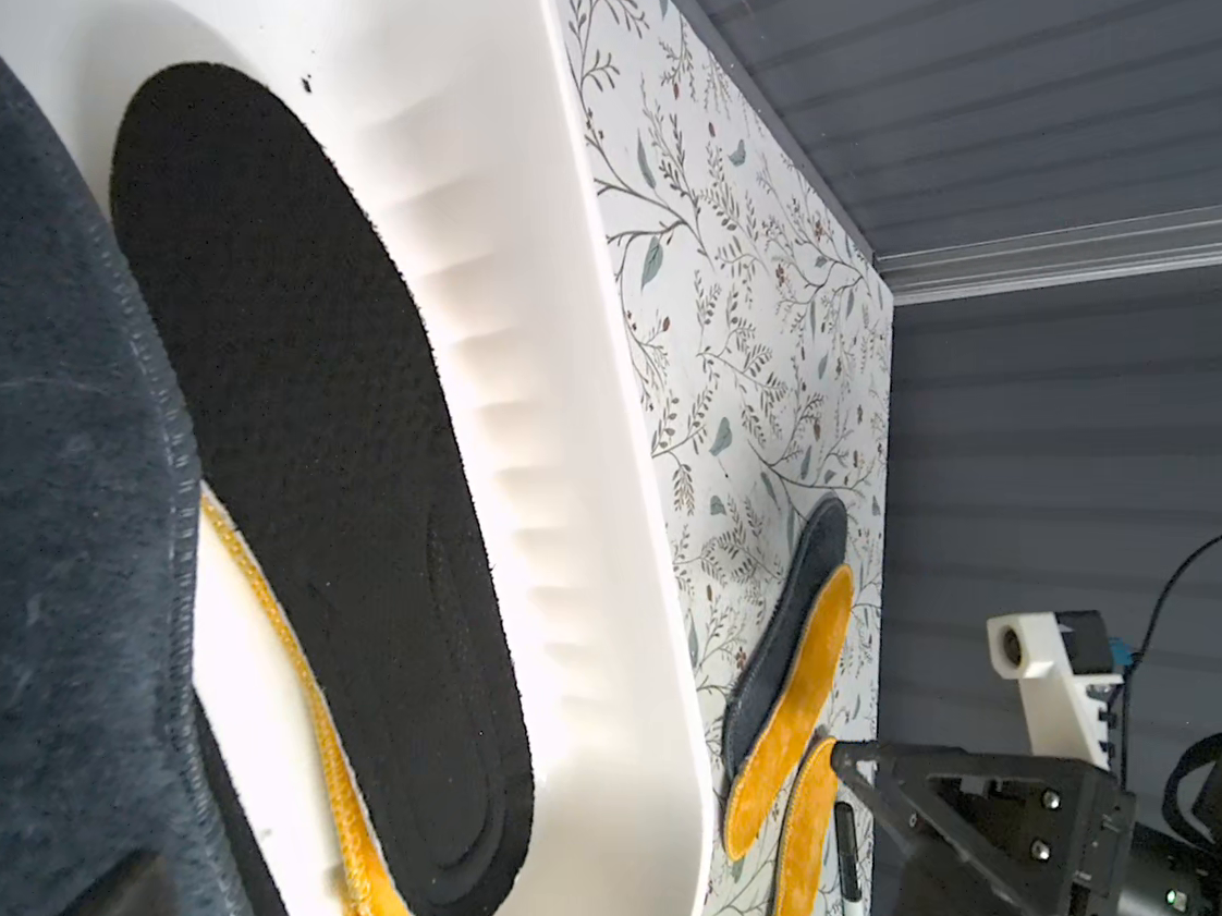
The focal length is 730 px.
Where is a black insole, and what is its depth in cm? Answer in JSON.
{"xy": [282, 308], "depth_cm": 18.6}
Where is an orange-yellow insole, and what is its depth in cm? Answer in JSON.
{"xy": [797, 707], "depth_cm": 50.7}
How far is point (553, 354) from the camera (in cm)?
22.6
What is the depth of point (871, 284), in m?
0.69
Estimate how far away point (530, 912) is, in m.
0.27
